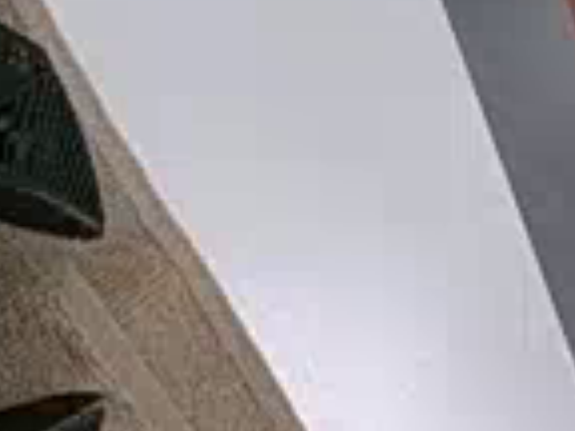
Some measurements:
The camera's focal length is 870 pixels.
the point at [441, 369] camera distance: 0.314 m
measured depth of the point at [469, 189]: 0.335 m
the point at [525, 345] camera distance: 0.350 m
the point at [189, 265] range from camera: 0.245 m
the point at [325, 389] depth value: 0.277 m
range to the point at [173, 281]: 0.241 m
